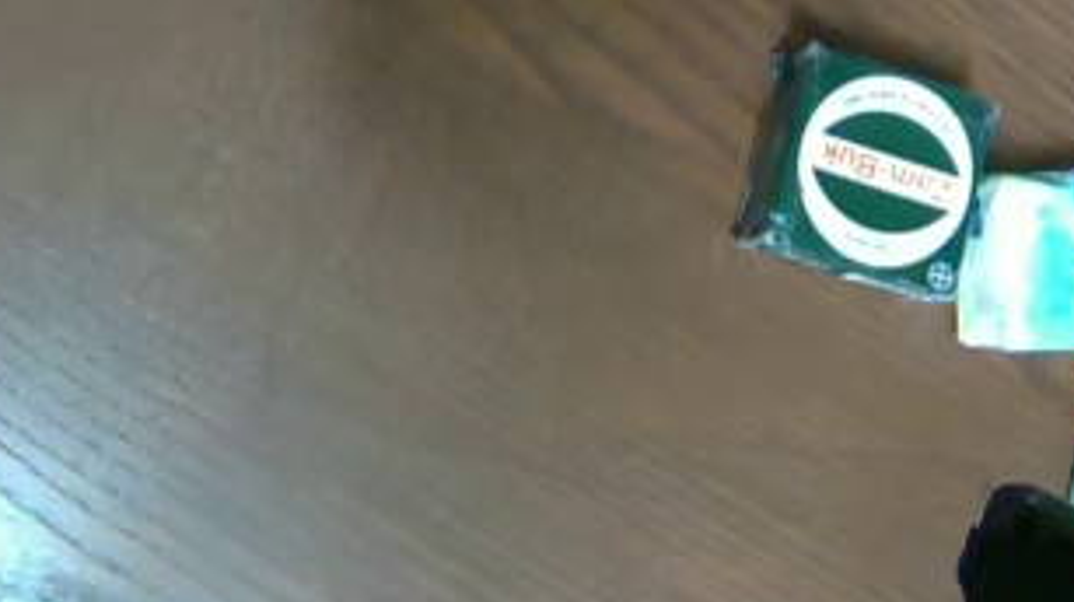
[request] In a left-to-right scan of the image, is the green packet @ (869, 152) met before or after the midpoint?
[reply] after
[request] A puck slides from the green packet @ (869, 152) horizontally toward the left border of the image. Will it go over the image's central vertical line?
[reply] yes
